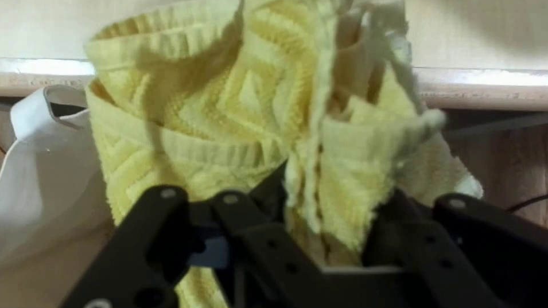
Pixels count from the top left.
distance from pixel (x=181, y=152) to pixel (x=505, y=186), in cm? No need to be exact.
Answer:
113
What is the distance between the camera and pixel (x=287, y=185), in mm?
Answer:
134
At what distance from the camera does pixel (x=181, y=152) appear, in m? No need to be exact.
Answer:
0.15
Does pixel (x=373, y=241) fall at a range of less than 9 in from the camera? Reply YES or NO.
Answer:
YES.
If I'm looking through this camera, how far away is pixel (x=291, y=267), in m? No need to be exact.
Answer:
0.09
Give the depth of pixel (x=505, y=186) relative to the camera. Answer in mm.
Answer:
1104
